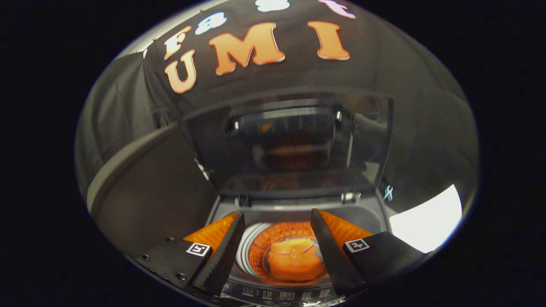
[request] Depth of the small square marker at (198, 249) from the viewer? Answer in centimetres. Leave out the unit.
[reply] 6.2
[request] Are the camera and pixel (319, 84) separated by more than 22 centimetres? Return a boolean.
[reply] True
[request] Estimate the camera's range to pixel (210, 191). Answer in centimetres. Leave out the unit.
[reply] 33.0
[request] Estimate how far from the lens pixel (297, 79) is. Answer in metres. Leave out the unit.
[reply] 0.553
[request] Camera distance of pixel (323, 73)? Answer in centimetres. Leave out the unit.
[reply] 50.6
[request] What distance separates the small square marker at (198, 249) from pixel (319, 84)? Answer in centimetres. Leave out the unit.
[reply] 71.8
